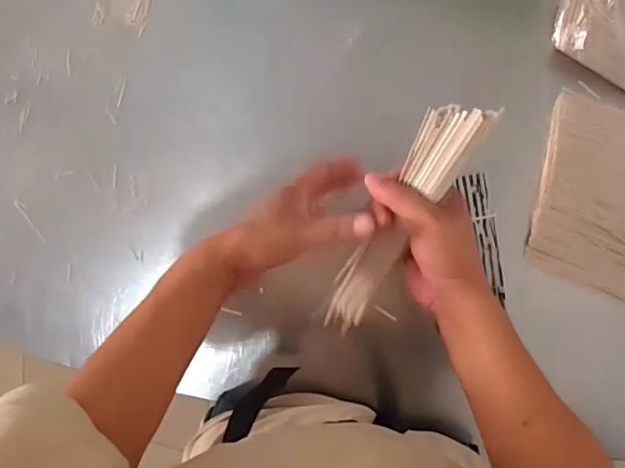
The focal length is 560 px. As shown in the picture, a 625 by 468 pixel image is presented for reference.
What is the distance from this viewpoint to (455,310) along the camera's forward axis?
439 millimetres

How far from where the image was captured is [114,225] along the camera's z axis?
69.0 centimetres

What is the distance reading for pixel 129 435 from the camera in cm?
41.1

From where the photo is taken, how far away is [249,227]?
44.3cm

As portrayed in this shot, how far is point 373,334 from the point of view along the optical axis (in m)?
0.827

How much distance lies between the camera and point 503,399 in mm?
406

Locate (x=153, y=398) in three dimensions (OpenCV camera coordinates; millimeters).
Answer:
(-130, 129, 424)

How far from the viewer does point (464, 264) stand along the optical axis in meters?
0.441

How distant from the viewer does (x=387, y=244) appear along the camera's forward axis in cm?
50.4

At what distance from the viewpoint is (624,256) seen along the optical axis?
0.660 metres

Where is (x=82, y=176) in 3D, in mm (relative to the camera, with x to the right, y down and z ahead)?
(-299, -79, 686)

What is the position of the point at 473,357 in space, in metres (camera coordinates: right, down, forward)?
(0.128, 0.098, 0.426)
